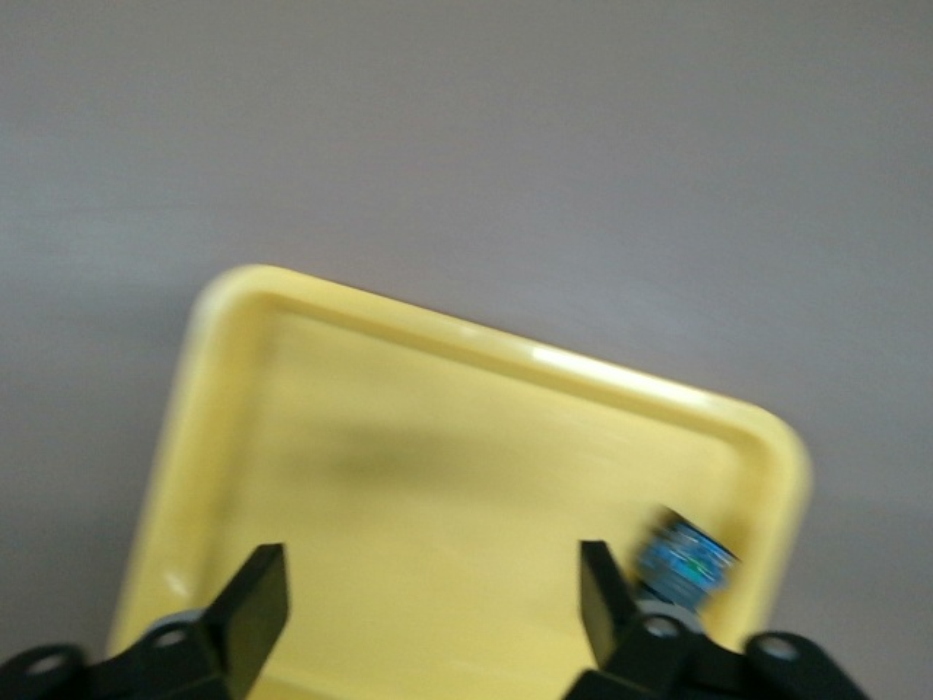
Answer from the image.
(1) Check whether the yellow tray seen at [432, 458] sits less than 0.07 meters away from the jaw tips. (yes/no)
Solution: No.
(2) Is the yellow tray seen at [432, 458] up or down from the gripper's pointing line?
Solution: Down.
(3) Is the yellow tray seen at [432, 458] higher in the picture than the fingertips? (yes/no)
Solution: Yes.
